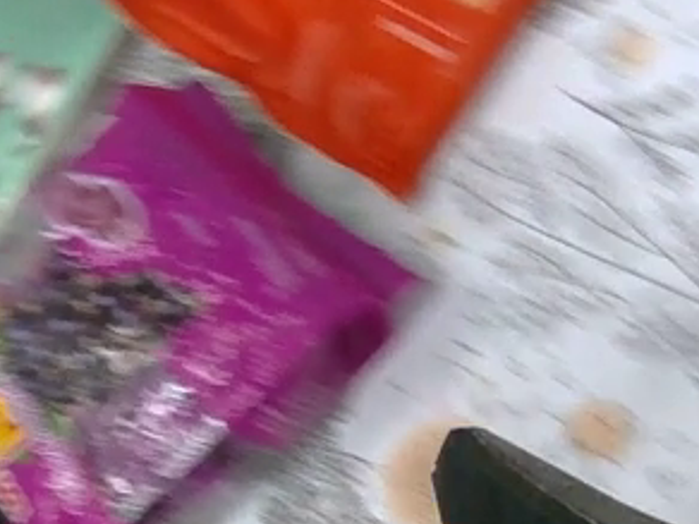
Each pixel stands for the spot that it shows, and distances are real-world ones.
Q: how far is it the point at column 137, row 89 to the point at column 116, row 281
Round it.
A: 8 centimeters or so.
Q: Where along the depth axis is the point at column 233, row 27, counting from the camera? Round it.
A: The point at column 233, row 27 sits about 43 centimeters away.
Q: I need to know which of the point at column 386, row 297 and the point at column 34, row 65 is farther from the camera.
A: Farther: the point at column 34, row 65
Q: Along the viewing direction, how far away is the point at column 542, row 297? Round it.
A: Roughly 37 centimeters.
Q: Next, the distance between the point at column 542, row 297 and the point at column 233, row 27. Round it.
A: Just about 17 centimeters.
